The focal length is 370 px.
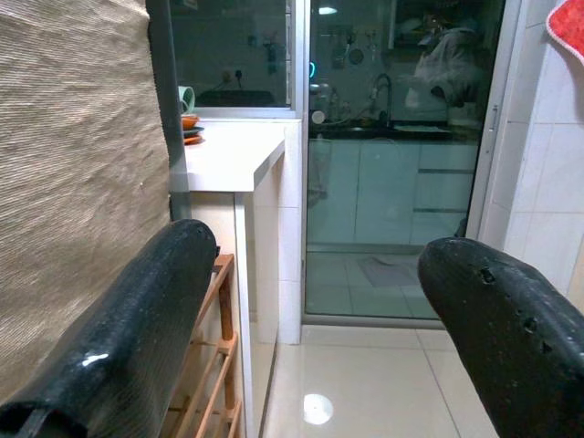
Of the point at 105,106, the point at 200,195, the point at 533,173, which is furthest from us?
the point at 533,173

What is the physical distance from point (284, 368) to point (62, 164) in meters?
0.993

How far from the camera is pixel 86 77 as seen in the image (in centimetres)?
27.8

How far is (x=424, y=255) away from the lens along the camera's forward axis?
100 mm

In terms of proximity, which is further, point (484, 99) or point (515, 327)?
point (484, 99)

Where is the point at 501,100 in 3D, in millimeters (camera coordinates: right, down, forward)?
(573, -305, 1000)

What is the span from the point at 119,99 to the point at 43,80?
0.086m

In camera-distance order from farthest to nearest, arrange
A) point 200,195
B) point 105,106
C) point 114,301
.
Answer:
point 200,195, point 105,106, point 114,301

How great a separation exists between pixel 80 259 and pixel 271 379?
2.944 feet

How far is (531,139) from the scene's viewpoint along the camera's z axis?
3.149 ft

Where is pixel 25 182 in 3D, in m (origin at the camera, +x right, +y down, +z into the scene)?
(-0.162, -0.018, 0.225)

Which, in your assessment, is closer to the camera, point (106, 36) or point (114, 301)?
point (114, 301)

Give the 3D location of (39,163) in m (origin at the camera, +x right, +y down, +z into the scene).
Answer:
(-0.161, -0.031, 0.236)

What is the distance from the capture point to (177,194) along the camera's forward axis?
0.462 m

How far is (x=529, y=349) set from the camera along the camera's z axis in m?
0.063

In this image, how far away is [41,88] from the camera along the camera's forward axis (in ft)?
0.779

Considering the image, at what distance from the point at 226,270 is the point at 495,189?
0.819 meters

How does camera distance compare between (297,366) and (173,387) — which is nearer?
(173,387)

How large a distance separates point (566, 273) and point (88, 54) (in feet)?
3.974

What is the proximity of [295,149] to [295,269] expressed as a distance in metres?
0.350

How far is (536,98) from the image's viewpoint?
3.056 ft

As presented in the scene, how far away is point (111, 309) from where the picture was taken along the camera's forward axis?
0.060 metres

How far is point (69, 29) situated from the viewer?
26.1cm
